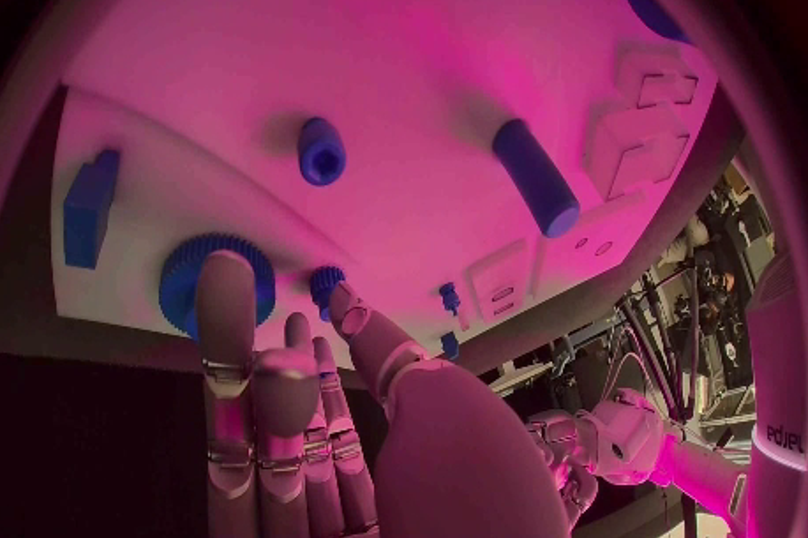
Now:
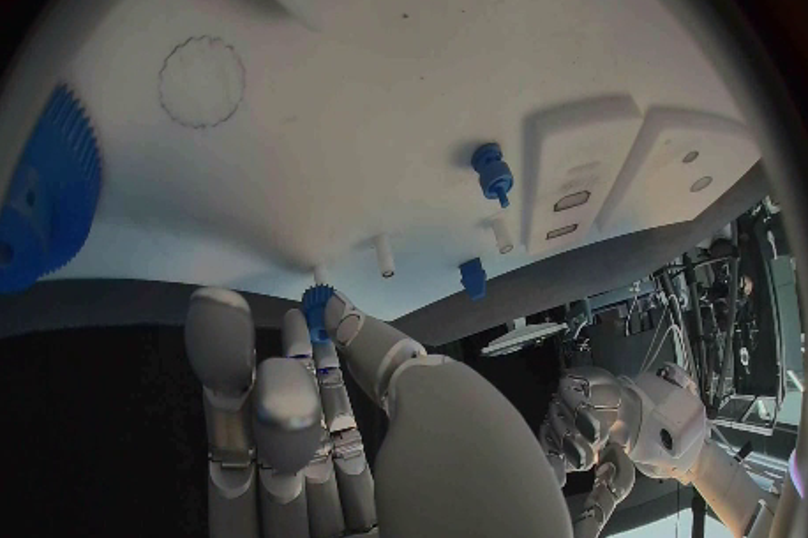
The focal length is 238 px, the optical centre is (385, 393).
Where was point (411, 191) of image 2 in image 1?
[406, 309]
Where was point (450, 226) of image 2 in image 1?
[429, 320]
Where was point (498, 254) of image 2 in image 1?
[461, 331]
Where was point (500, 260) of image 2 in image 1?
[467, 330]
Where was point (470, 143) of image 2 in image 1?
[434, 286]
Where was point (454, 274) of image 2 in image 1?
[436, 344]
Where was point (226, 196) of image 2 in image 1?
[316, 318]
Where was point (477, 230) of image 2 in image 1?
[446, 319]
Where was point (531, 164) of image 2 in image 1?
[470, 285]
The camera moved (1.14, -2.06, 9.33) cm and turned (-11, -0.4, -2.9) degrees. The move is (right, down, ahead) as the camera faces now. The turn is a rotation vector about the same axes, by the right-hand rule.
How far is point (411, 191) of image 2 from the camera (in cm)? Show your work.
Match in image 1: (406, 309)
Lens distortion: too large to triangulate
Estimated depth ≈ 9.4 cm
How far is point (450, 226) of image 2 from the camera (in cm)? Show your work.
Match in image 1: (429, 320)
Lens distortion: too large to triangulate
Estimated depth ≈ 12.8 cm
